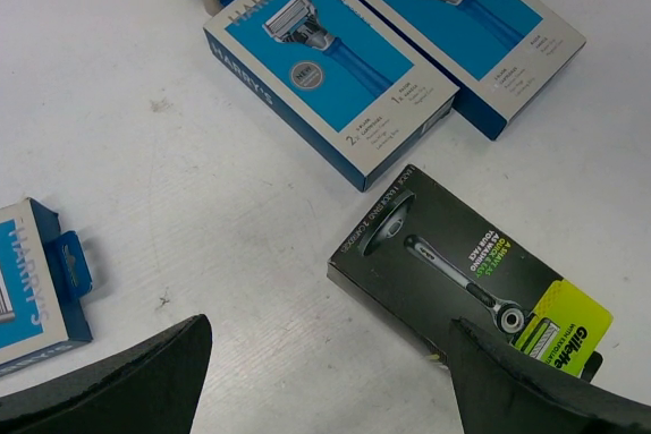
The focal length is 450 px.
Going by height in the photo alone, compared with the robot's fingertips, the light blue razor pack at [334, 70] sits higher.
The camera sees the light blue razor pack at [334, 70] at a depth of 36 cm.
